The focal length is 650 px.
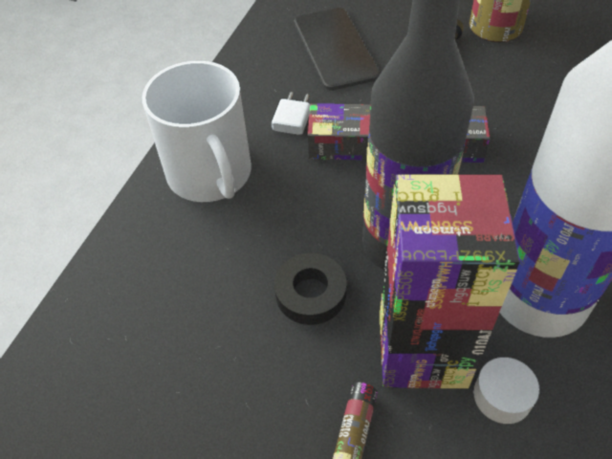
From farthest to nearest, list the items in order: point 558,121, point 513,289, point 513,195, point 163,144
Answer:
point 513,195
point 163,144
point 513,289
point 558,121

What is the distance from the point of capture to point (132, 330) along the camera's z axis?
584mm

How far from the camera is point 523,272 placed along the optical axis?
519 millimetres

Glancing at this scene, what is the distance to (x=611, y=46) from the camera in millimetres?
384

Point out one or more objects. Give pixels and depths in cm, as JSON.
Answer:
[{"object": "charger", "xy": [292, 116], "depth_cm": 72.1}, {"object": "box", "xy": [444, 277], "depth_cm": 40.5}, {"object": "mug", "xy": [200, 142], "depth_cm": 60.2}]

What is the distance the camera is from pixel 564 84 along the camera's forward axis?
414mm

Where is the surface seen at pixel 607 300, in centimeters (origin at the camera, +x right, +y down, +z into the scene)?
(27.2, 6.4, 58.6)

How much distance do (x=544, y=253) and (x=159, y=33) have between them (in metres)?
2.00

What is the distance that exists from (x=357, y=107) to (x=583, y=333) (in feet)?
1.04

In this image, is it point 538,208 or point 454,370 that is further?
point 454,370

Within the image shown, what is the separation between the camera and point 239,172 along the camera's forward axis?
0.66m

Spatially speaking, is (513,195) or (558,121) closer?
(558,121)

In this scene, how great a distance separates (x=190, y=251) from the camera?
0.63 meters

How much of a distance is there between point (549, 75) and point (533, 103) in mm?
56

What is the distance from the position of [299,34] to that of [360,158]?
8.88 inches

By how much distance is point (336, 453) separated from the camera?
49.6cm

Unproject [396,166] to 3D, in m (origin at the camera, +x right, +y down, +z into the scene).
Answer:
(0.069, -0.048, 0.498)

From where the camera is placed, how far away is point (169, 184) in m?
0.68
